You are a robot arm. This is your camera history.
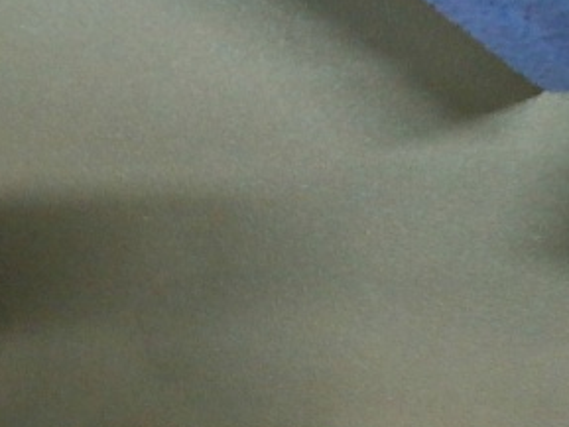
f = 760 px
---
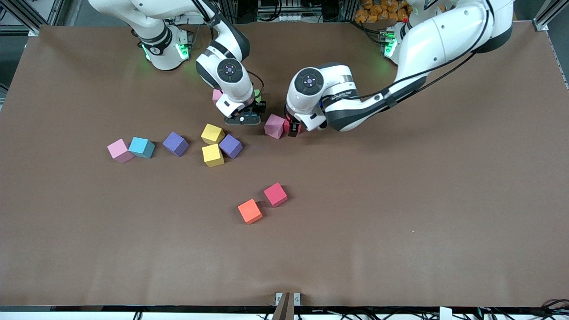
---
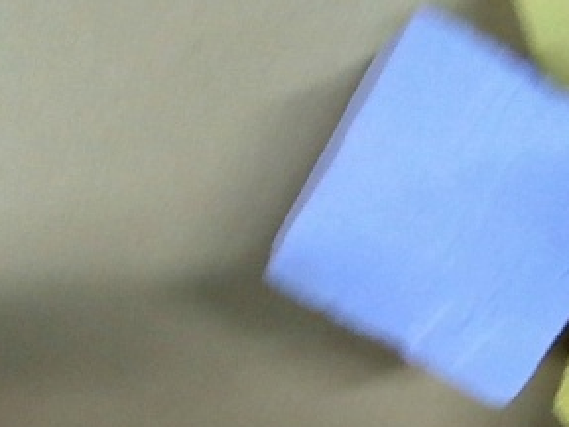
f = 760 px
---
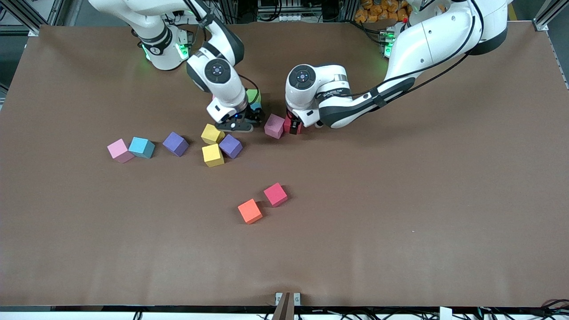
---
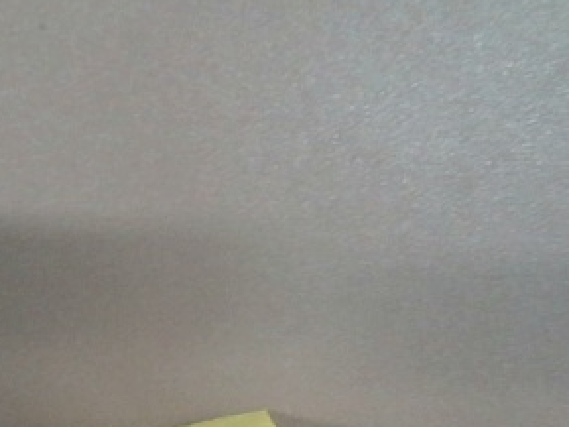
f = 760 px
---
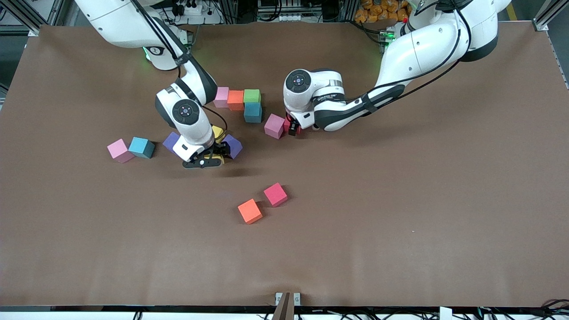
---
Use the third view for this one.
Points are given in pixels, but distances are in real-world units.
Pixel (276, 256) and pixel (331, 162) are 22 mm apart.
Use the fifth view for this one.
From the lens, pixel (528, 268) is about 192 mm away.
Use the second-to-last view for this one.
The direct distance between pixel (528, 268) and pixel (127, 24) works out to 113 mm.
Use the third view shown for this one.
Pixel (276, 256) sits 155 mm from the camera.
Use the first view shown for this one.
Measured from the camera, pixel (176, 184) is 167 mm away.
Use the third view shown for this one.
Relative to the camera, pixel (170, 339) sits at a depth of 215 mm.
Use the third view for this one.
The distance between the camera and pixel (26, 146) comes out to 212 mm.
